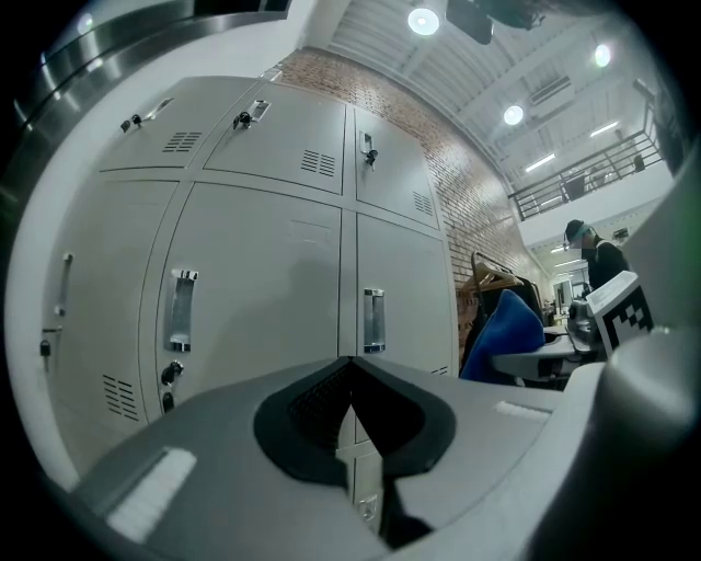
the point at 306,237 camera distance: 10.1 inches
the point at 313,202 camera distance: 10.9 inches
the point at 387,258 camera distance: 12.4 inches
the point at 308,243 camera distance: 10.0 inches
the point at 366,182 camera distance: 13.5 inches
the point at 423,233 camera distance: 15.2 inches
